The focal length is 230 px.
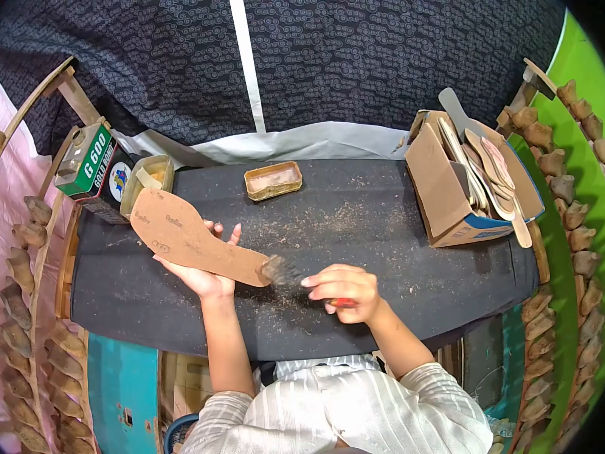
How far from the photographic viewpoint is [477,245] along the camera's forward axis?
510 mm

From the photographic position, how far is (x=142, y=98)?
0.49 metres

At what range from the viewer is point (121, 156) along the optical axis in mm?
453

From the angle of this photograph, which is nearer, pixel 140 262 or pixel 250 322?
pixel 250 322

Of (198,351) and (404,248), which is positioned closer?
(198,351)

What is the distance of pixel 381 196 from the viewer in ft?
1.89

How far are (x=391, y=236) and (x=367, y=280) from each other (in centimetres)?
29.2

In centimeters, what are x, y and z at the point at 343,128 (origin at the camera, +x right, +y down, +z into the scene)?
(14.3, -33.5, 73.6)

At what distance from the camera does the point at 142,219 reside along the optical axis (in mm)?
274

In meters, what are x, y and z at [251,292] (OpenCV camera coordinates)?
(-0.104, 0.133, 0.456)

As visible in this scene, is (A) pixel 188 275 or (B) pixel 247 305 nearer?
(A) pixel 188 275

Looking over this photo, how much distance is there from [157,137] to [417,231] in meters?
0.93

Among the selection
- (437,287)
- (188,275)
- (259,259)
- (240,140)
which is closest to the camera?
(188,275)

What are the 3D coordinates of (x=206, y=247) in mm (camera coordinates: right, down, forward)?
(-135, 28, 311)

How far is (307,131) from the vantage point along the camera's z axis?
0.74 m

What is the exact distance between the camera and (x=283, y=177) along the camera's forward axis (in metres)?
0.56

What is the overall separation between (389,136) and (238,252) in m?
0.69

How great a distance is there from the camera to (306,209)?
21.80 inches

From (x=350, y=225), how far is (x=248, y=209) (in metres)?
0.25

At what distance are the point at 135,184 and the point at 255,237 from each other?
0.37m

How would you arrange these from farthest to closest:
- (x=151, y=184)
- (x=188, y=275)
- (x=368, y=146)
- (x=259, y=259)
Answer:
(x=368, y=146) > (x=151, y=184) > (x=259, y=259) > (x=188, y=275)

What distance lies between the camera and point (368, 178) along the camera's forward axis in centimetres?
57.4

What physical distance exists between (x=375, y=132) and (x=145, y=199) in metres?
0.73
